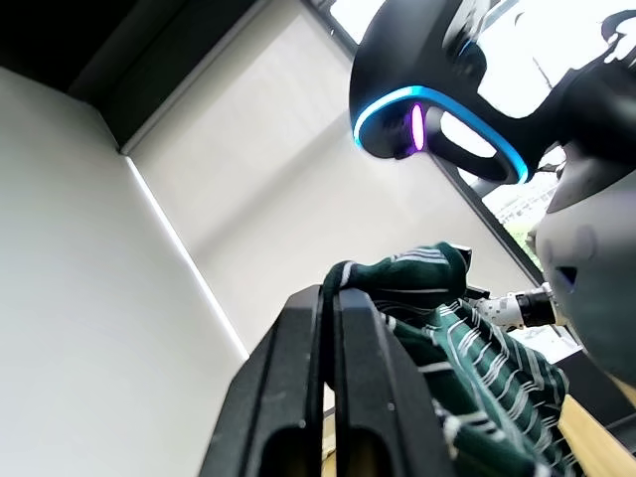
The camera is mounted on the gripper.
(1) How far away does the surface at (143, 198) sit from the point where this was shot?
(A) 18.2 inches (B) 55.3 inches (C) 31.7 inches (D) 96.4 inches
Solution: (B) 55.3 inches
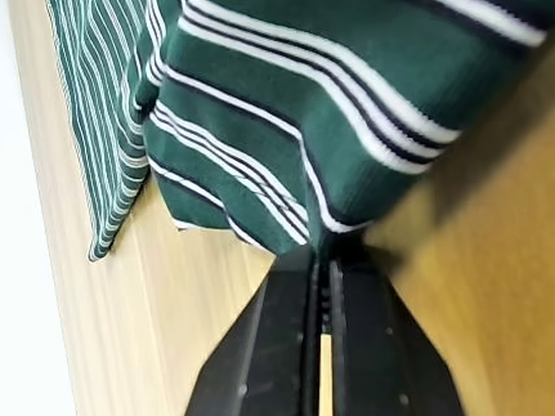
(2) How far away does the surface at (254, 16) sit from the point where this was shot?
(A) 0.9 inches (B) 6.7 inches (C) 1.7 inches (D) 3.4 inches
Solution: (D) 3.4 inches
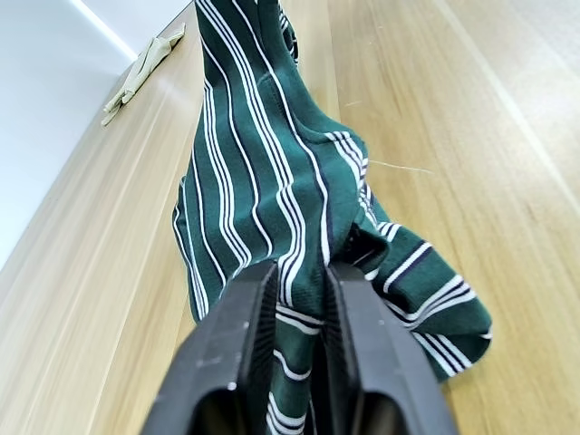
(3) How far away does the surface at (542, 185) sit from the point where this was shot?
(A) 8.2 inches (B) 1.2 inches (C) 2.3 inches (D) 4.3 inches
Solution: (D) 4.3 inches
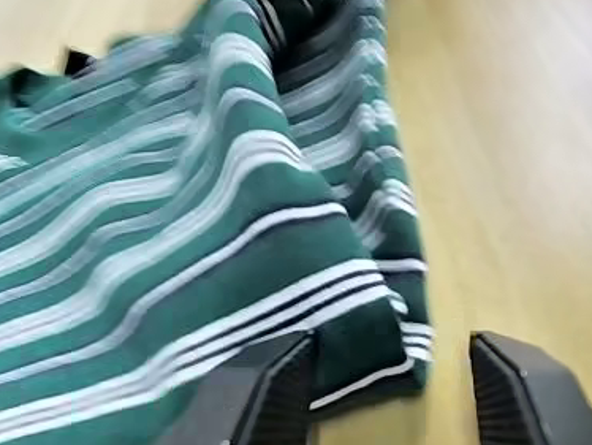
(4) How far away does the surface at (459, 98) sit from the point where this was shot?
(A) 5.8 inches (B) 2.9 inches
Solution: (A) 5.8 inches
